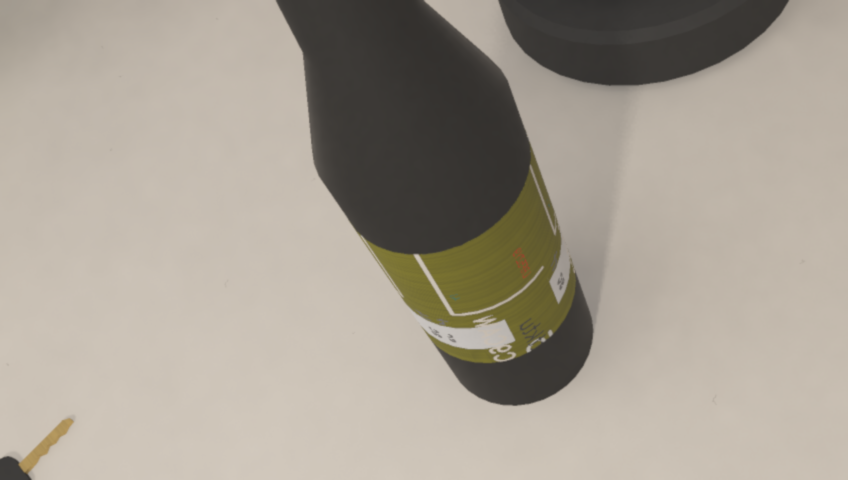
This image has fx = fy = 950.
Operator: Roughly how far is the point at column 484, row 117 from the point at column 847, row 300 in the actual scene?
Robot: ~7 inches
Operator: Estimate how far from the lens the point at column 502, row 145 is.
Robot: ~10 inches
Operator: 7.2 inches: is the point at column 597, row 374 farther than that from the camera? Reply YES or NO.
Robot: YES
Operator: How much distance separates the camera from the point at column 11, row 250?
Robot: ~20 inches
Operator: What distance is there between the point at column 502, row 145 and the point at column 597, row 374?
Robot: ~5 inches
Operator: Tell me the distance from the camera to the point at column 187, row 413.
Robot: ~16 inches
